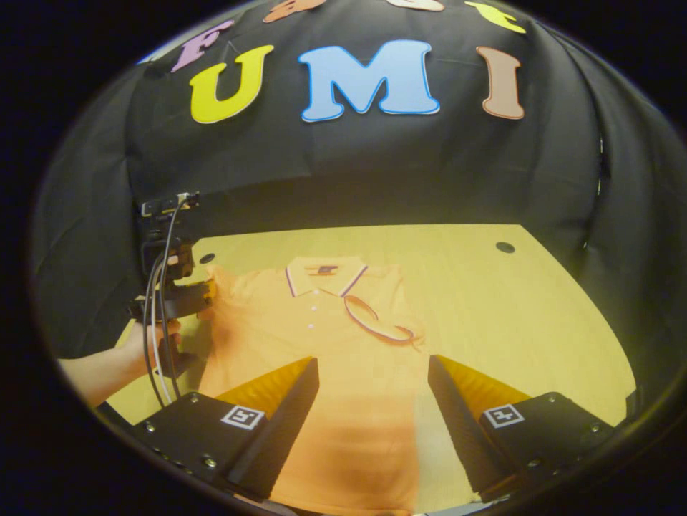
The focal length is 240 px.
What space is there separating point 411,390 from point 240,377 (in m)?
0.256

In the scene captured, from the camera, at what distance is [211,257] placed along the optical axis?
59.9 centimetres

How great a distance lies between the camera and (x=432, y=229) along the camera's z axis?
0.600m

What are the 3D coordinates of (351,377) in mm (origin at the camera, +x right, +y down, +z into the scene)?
(5, 187, 280)

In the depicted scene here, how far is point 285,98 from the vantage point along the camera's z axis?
0.464m

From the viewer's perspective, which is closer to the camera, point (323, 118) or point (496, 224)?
point (323, 118)

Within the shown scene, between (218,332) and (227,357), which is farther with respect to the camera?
(218,332)

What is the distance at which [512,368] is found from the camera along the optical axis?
236mm

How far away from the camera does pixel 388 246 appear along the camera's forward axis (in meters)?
0.550

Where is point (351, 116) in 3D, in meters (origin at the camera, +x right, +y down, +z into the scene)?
(0.006, -0.403, 0.476)

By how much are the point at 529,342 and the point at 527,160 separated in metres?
0.567

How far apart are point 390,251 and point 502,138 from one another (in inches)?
19.03

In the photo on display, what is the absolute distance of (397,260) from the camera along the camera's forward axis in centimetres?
49.7

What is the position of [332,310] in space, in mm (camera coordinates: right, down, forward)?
(-21, 104, 391)

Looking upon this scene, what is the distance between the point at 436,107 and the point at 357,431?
0.741 meters

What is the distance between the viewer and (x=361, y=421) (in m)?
0.222

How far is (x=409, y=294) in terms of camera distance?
15.95 inches

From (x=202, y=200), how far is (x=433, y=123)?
739 millimetres

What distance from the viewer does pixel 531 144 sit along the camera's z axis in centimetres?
40.9

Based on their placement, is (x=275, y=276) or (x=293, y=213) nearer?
(x=275, y=276)

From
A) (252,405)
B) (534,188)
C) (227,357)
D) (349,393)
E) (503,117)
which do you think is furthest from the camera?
(534,188)

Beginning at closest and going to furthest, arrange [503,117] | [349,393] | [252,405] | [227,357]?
[252,405] < [349,393] < [227,357] < [503,117]

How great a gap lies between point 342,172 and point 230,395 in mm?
582
